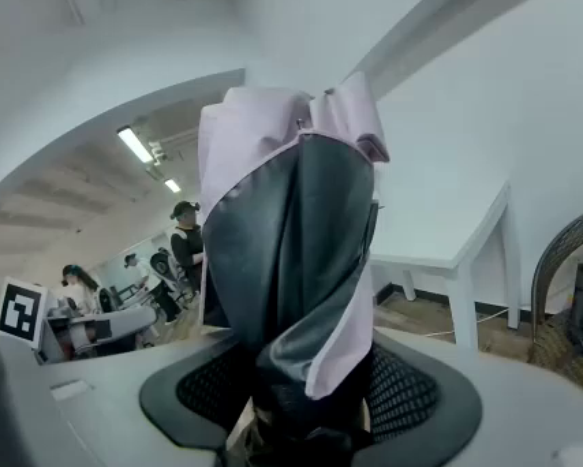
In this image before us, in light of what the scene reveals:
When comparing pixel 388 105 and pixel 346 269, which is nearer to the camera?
pixel 346 269

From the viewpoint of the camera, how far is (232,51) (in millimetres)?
1253

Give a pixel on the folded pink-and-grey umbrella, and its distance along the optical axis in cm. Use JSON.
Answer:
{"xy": [292, 223], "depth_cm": 7.2}

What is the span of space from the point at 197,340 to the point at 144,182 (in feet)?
19.472

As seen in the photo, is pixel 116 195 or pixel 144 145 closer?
pixel 144 145

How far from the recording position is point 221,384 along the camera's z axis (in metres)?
0.068

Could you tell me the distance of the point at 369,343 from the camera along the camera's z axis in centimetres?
7.2

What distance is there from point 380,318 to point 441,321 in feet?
1.430

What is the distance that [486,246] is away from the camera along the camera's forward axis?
2.398ft

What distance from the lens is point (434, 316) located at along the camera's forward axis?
43.81 inches

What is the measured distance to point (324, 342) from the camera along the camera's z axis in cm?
6.6

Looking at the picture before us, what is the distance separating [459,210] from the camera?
553mm

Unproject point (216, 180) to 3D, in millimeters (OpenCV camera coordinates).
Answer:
(-30, -21, 79)

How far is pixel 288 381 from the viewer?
6.6 centimetres

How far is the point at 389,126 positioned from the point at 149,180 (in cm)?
554.8

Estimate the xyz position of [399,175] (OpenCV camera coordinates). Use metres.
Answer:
(0.597, -0.323, 1.031)

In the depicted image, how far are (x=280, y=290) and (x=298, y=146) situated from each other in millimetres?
52

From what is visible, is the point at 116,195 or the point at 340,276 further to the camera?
the point at 116,195
